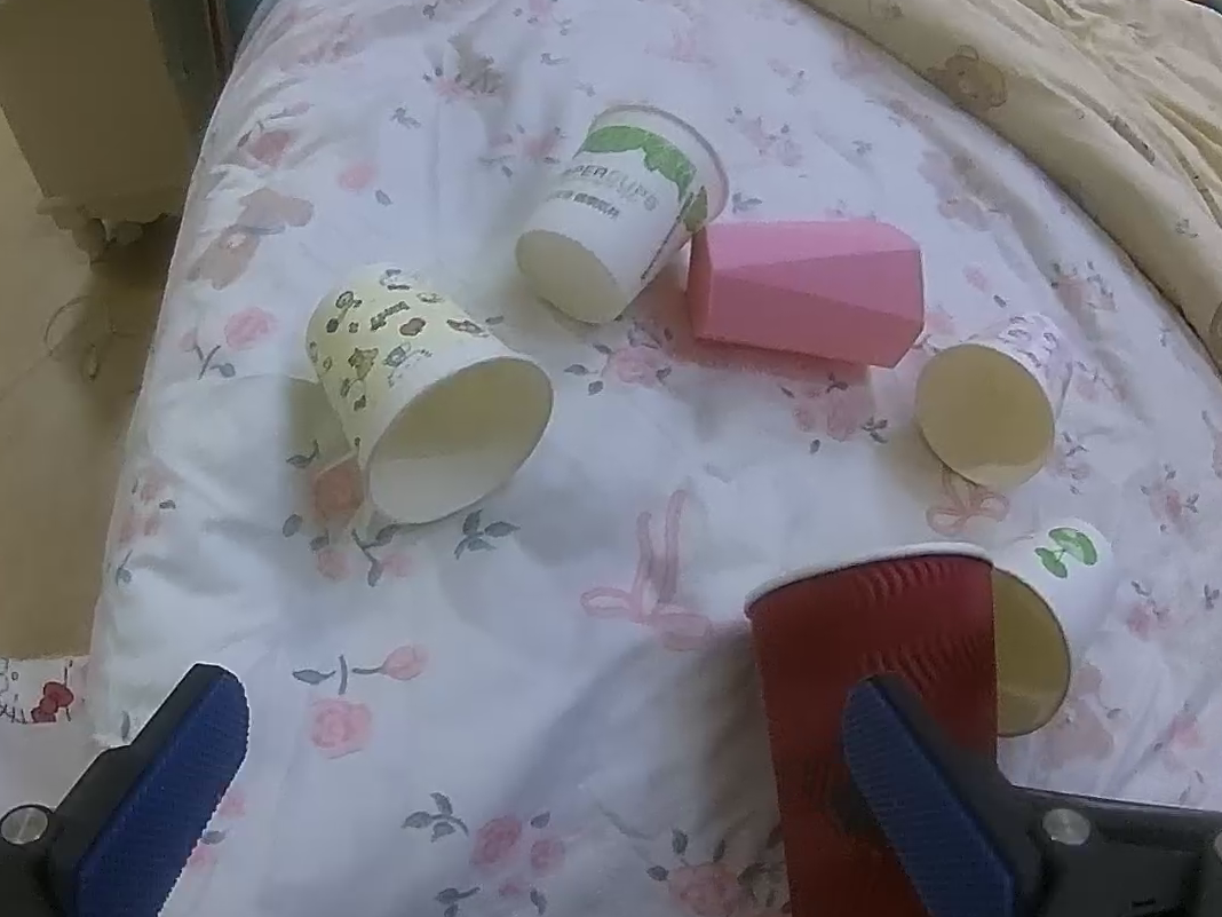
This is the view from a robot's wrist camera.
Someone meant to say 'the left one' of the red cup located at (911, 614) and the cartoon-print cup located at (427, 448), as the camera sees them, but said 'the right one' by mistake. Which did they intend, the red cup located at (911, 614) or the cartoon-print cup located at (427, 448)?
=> The cartoon-print cup.
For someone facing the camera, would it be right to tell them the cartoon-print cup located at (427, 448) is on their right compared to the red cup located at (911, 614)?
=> Yes.
